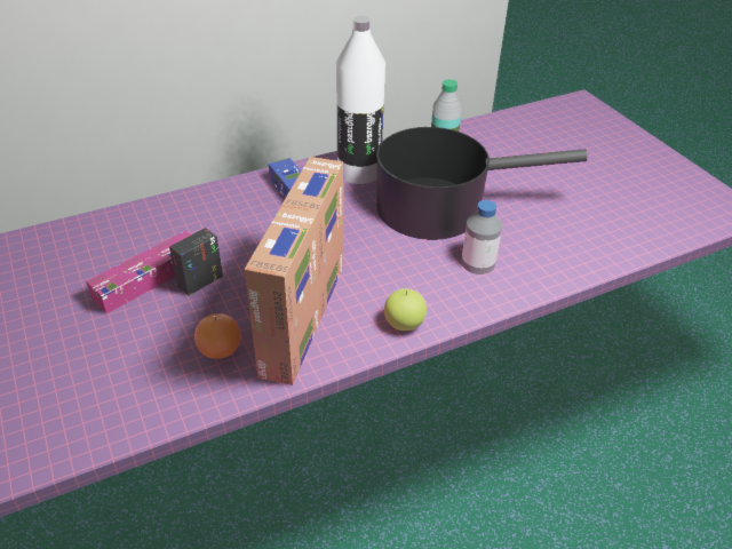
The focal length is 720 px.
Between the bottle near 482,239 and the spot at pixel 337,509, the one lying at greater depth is the spot at pixel 337,509.
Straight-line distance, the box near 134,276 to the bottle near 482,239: 56.0 cm.
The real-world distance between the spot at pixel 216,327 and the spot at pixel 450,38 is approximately 119.3 cm.
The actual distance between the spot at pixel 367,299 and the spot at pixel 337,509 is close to 72.7 cm.
